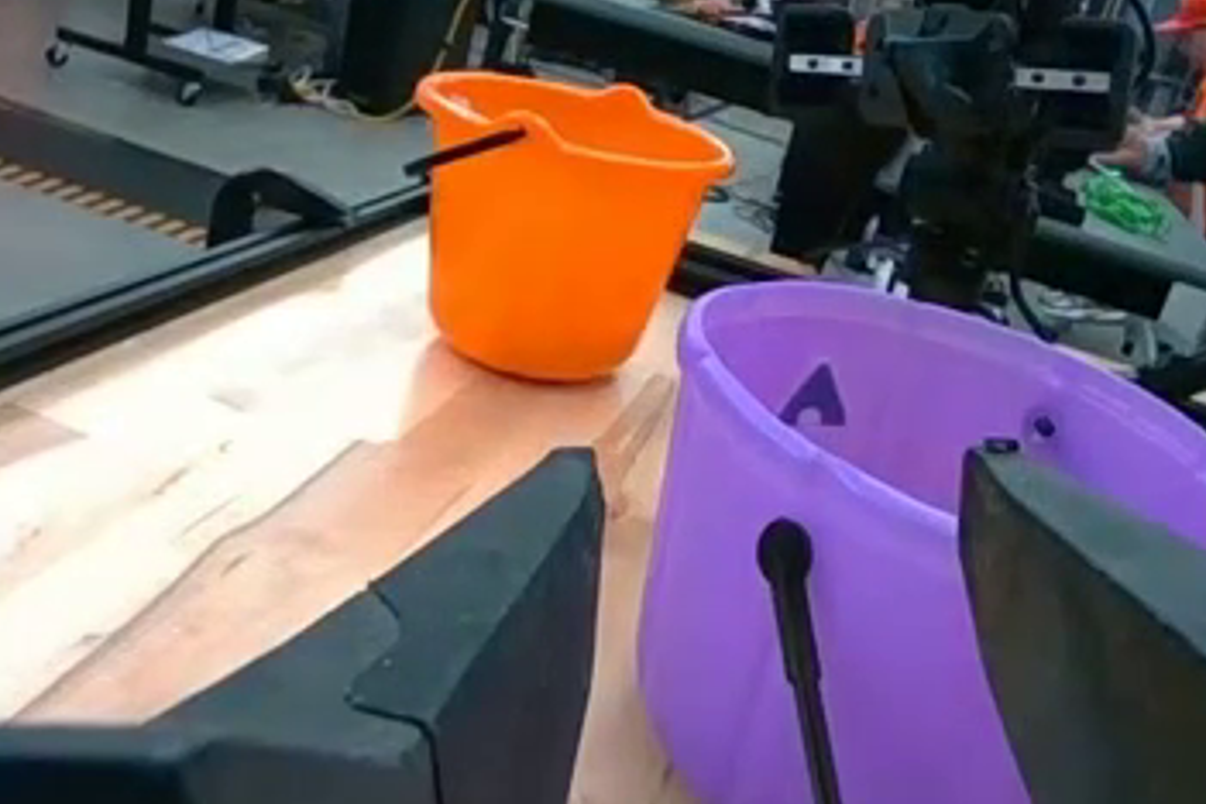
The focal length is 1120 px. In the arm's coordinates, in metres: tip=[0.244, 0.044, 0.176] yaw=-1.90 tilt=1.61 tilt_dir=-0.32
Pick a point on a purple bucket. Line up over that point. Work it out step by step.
Purple bucket: at (929, 572)
Where the gripper would land: below the image
Gap right in the image ≈ 0.063 m
Gap up in the image ≈ 0.121 m
Image right, in the arm's axes = (cos(yaw), sin(yaw)) = (cos(-1.90), sin(-1.90)) = (-0.323, -0.946)
Image up, in the arm's axes = (-sin(yaw), cos(yaw)) = (0.946, -0.323)
Move = gap right · image right + gap up · image up = 0.063 · (-0.323, -0.946) + 0.121 · (0.946, -0.323) = (0.094, -0.099) m
New position = tip + move = (0.244, 0.044) + (0.094, -0.099) = (0.338, -0.055) m
Distance to move = √(0.094² + (-0.099)²) = 0.137 m
Lined up before the move (within 0.02 m)? 0.137 ≥ 0.02, so no
